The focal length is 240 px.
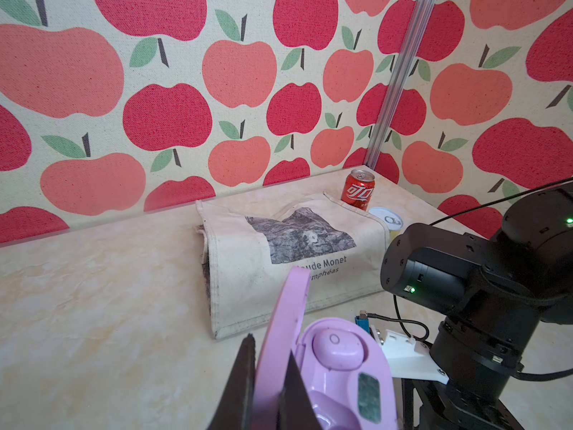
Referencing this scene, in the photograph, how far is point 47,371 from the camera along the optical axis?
283mm

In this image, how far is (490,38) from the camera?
0.627m

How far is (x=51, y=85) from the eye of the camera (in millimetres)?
374

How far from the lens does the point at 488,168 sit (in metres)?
0.684

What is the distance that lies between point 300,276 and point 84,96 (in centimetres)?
53.6

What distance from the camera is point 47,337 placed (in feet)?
1.019

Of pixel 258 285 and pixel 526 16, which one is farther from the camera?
pixel 526 16

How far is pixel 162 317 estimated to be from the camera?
36.2 cm

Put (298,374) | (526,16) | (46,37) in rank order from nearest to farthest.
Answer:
(298,374) → (46,37) → (526,16)

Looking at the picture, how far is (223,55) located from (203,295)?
469mm

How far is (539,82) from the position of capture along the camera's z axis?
580 millimetres

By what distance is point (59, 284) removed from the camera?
0.371 meters

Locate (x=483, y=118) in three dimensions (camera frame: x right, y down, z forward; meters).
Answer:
(0.507, -0.236, 0.671)

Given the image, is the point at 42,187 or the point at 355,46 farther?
the point at 355,46

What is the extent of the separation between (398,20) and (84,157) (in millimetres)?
887

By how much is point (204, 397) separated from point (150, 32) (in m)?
0.565

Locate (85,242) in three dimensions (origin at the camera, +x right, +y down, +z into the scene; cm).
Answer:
(-40.3, 5.1, 44.7)

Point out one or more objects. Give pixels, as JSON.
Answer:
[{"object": "purple case", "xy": [332, 366]}]
